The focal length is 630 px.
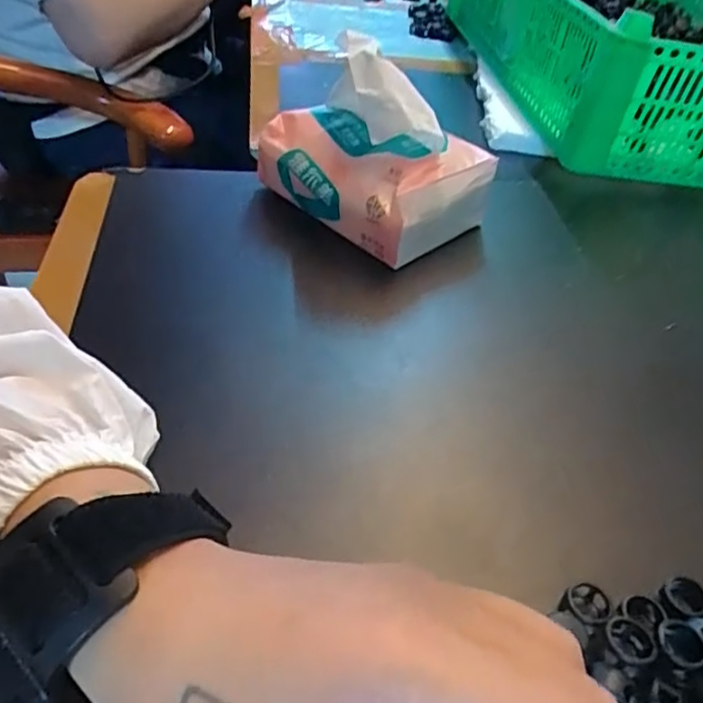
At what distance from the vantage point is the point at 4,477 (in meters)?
0.188

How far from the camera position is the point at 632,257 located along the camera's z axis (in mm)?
430

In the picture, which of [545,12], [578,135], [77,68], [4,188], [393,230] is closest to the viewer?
[393,230]

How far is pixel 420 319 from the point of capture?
42.9cm

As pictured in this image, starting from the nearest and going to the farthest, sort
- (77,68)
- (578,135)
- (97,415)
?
(97,415)
(578,135)
(77,68)

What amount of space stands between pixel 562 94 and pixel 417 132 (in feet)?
0.686

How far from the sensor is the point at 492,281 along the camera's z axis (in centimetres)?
40.7

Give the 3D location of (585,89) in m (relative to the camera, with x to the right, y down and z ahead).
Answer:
(0.175, -0.196, 0.471)

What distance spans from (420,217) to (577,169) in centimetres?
18.8

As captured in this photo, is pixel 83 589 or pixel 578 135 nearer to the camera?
pixel 83 589

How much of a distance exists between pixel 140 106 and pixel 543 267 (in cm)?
52.0

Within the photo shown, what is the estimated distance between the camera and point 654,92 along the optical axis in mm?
456

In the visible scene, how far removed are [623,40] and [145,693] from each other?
479 millimetres

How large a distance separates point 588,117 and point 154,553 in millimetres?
445

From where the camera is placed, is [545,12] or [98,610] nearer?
[98,610]

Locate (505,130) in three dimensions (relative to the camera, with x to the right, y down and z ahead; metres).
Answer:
(0.133, -0.191, 0.544)

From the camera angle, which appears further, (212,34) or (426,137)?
(212,34)

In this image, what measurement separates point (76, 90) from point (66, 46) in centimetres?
6.4

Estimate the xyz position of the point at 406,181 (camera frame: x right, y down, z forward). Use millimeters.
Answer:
(33, -102, 377)

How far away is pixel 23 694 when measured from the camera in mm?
165

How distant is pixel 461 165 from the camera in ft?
1.285

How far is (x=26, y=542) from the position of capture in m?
0.162

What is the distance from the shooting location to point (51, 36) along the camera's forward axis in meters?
0.732
